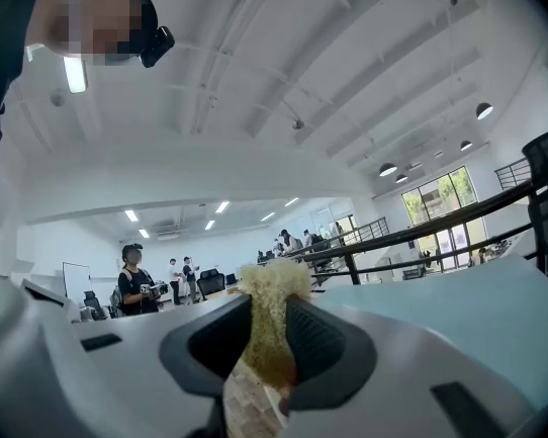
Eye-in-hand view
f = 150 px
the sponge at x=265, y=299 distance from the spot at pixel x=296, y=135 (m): 4.28
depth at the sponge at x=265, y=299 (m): 0.09
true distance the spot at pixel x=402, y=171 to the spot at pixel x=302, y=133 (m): 4.99
